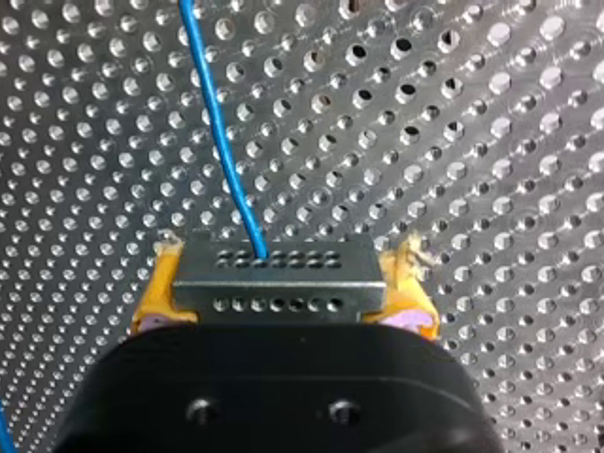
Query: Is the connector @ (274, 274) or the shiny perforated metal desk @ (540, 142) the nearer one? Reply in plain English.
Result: Between the shiny perforated metal desk @ (540, 142) and the connector @ (274, 274), the nearer to the camera turns out to be the connector.
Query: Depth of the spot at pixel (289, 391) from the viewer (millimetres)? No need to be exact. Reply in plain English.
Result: Looking through the camera, the spot at pixel (289, 391) is about 76mm away.
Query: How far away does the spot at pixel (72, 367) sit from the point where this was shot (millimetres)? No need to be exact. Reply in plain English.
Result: The z-distance from the camera to the spot at pixel (72, 367) is 445mm.
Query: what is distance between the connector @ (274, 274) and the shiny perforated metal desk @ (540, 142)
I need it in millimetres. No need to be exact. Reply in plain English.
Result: The segment joining the connector @ (274, 274) and the shiny perforated metal desk @ (540, 142) has a length of 188mm.
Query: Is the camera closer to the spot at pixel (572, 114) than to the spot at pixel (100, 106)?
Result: yes
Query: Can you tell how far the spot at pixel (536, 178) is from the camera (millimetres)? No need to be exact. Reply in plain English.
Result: The photo places the spot at pixel (536, 178) at a depth of 267mm.
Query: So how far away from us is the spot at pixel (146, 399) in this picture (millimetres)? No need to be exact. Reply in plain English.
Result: From the viewpoint of this photo, the spot at pixel (146, 399) is 75mm away.
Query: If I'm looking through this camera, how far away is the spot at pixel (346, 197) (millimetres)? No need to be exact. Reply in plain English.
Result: In this image, the depth of the spot at pixel (346, 197) is roughly 298mm.
